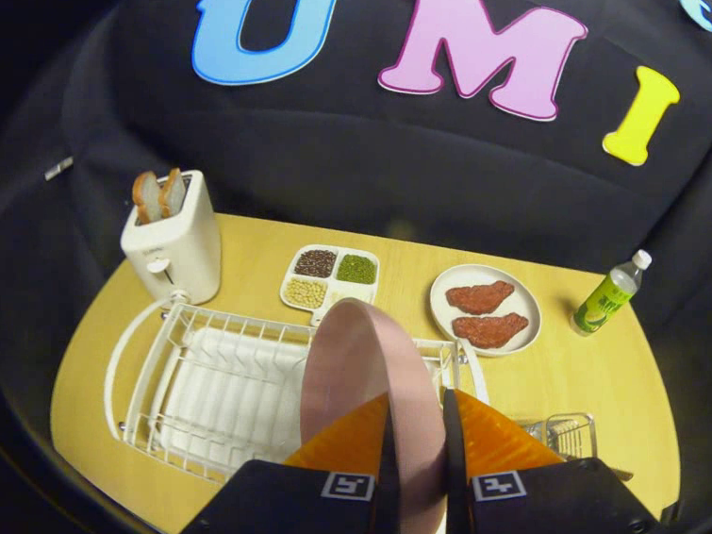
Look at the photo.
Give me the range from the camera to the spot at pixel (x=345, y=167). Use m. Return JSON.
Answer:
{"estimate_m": 0.592}
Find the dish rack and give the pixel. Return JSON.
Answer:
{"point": [194, 380]}
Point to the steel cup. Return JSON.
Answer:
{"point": null}
